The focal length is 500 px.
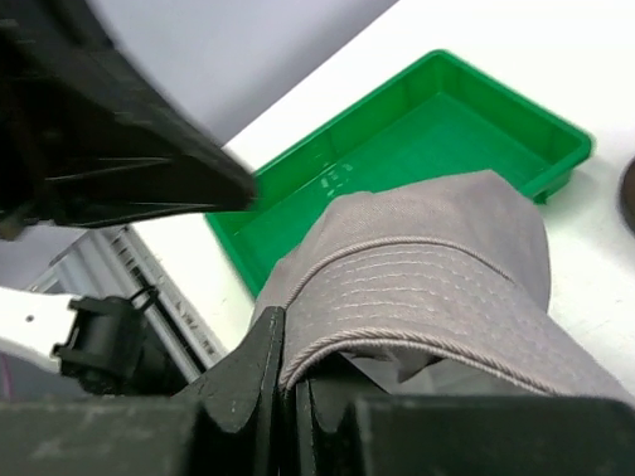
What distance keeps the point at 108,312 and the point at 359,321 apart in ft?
1.377

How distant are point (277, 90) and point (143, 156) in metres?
0.676

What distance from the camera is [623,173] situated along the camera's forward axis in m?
0.544

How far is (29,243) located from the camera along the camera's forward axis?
0.692 meters

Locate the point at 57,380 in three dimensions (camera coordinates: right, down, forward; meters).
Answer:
(-0.330, 0.182, 0.604)

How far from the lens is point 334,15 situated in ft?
2.709

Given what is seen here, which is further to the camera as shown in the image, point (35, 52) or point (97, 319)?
point (97, 319)

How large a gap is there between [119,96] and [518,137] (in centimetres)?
51.8

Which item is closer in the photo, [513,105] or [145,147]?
[145,147]

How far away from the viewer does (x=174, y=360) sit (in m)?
0.576

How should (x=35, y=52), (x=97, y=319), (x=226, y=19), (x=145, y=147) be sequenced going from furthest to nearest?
(x=226, y=19), (x=97, y=319), (x=145, y=147), (x=35, y=52)

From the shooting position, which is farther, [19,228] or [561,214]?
[561,214]

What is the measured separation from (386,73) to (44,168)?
633 millimetres

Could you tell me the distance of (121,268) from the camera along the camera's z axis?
68.3 centimetres

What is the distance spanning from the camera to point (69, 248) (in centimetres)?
73.5

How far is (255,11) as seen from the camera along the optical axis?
0.730 m

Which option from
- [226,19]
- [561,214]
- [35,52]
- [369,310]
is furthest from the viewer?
[226,19]

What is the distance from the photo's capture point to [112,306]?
46.7cm

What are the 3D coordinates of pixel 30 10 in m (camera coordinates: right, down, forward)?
(-0.097, -0.077, 0.163)

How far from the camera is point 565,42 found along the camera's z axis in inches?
26.43

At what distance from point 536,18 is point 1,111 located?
73.4 centimetres

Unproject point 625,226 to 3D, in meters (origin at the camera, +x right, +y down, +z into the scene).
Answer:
(0.308, -0.012, 0.511)

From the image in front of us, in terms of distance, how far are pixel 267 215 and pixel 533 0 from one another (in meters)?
0.495
